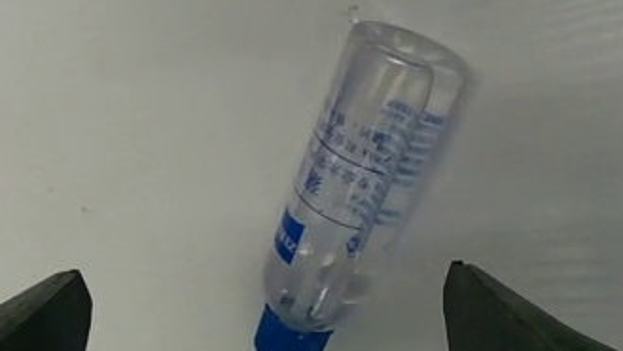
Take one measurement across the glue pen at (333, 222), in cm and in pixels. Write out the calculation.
Physical size ≈ 3.1 cm
Opposite edges: (286, 205), (387, 243)
Size in pixels = sqrt((387 - 286)^2 + (243 - 205)^2) = 108 px
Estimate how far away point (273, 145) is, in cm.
23.1
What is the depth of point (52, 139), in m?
0.26
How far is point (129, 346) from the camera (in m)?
0.28
